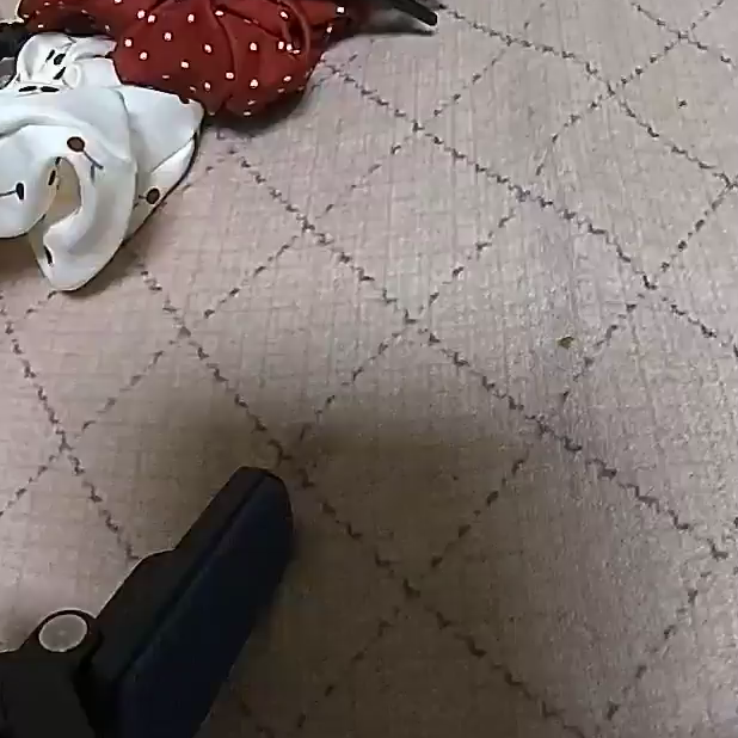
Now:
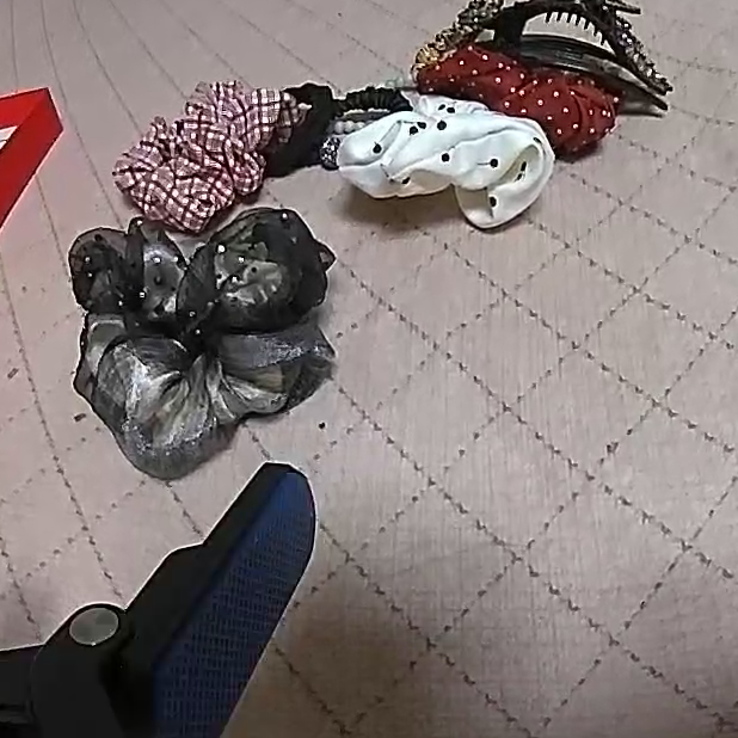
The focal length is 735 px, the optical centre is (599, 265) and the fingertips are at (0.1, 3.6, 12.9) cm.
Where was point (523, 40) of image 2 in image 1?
out of view
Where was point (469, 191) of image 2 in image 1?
[8, 239]
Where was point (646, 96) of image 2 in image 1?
[401, 0]
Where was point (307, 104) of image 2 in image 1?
out of view
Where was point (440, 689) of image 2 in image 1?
out of view
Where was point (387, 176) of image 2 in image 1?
out of view
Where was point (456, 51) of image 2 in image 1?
out of view
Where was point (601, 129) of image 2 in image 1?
[287, 75]
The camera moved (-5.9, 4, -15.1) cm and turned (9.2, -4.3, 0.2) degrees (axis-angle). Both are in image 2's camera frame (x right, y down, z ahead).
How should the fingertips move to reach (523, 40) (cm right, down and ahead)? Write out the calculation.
In image 1: out of view, so can't triangulate
Depth ≈ 32.8 cm
Right of the camera ≈ -3.5 cm
Down from the camera ≈ -10.4 cm
Offset = (right, down, depth) − fingertips = (-3.5, -10.4, 32.8) − (0.1, 3.6, 12.9) = (-3.6, -14.0, 19.9) cm
Would closing now pinch that exact spot? no
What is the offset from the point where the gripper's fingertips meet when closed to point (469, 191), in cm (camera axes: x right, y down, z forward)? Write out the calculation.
In image 1: (8, 239)
Lens distortion: too large to triangulate
Depth ≈ 27.9 cm
Right of the camera = (x − centre x) × depth / focal length = (469 − 599) × 27.9 / 735 = -4.9 cm
Down from the camera = (y − centre y) × depth / focal length = (191 − 265) × 27.9 / 735 = -2.8 cm
Offset = (right, down, depth) − fingertips = (-4.9, -2.8, 27.9) − (0.1, 3.6, 12.9) = (-5.0, -6.4, 15.0) cm
Would closing now pinch that exact spot? no
